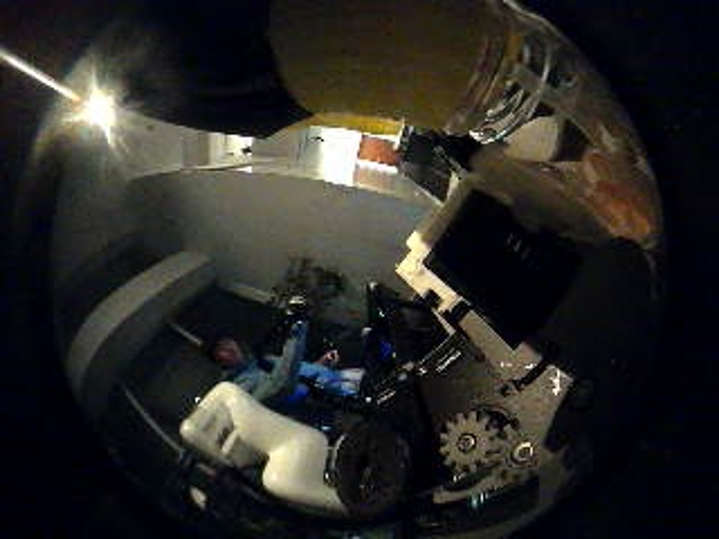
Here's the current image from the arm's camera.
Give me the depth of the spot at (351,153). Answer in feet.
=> 13.8 ft
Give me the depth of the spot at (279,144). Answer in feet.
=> 11.0 ft
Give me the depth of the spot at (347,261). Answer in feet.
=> 6.9 ft
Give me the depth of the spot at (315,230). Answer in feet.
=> 6.4 ft
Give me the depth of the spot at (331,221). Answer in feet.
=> 6.1 ft
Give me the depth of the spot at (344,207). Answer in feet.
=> 5.8 ft
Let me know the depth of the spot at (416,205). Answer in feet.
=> 5.5 ft
